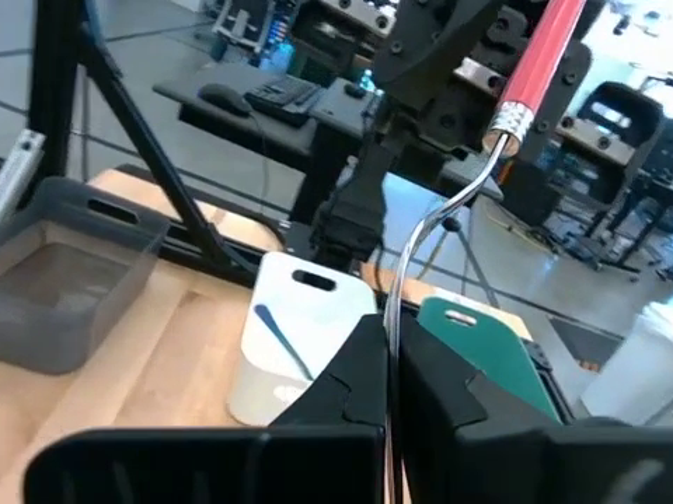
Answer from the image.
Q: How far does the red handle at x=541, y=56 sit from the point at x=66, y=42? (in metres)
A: around 0.496 metres
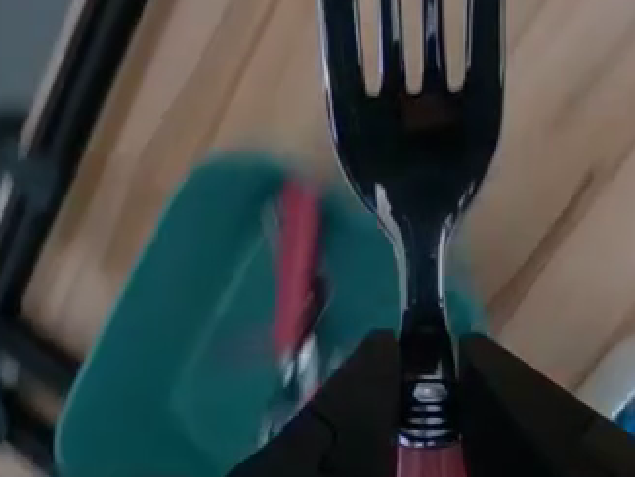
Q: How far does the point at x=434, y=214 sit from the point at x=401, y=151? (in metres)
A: around 0.010 metres
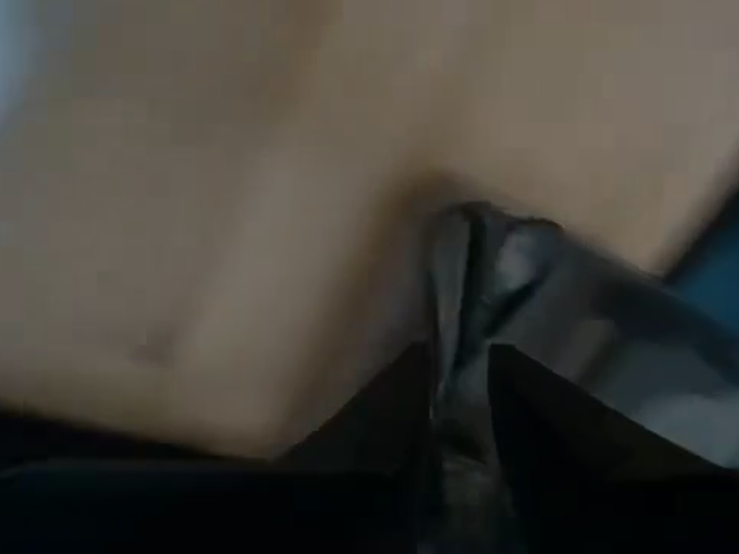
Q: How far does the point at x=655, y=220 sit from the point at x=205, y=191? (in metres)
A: around 0.209 metres
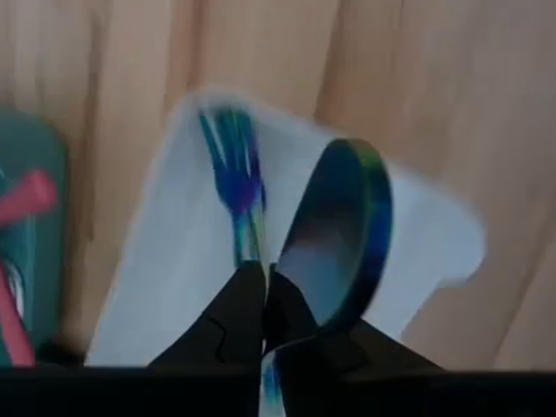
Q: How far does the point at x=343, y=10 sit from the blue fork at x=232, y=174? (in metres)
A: around 0.107 metres
